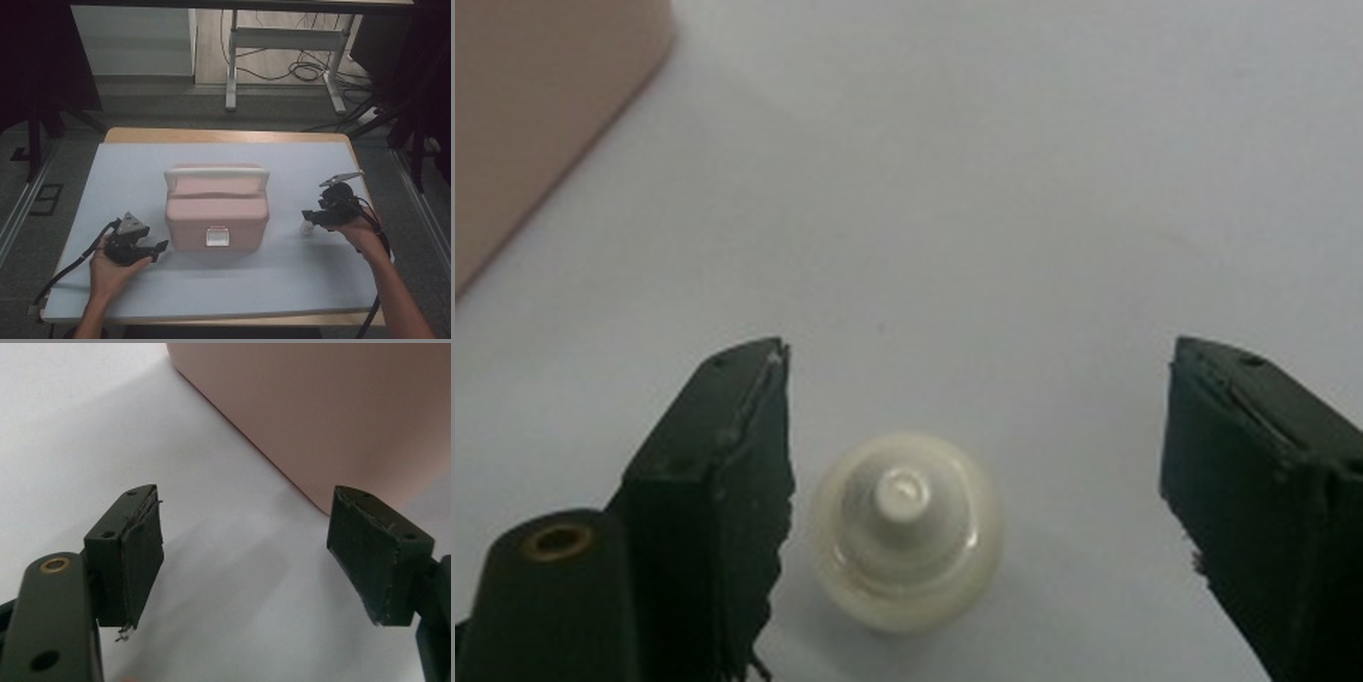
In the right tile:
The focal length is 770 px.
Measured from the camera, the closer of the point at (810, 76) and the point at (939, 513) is the point at (939, 513).
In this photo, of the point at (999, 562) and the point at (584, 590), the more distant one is the point at (999, 562).
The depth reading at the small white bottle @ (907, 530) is 6 in.
